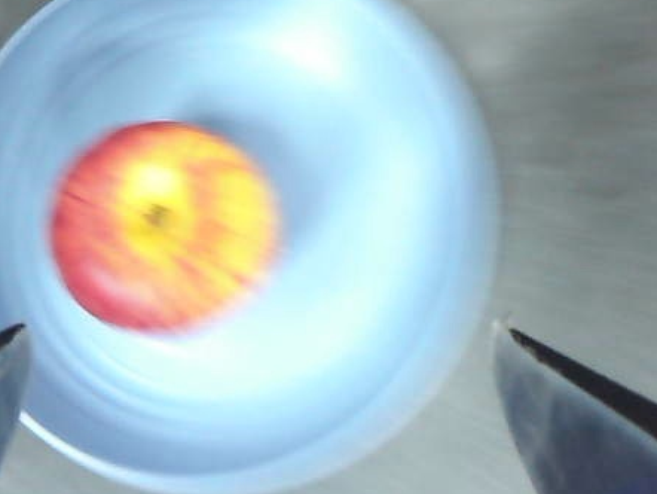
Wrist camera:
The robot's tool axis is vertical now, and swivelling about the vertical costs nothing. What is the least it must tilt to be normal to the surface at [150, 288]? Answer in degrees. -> 19 degrees
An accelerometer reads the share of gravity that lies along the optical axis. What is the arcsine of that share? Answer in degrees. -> 84 degrees
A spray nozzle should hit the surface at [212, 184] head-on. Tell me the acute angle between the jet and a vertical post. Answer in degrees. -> 22 degrees
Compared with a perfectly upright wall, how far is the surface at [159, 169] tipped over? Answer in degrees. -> 77 degrees
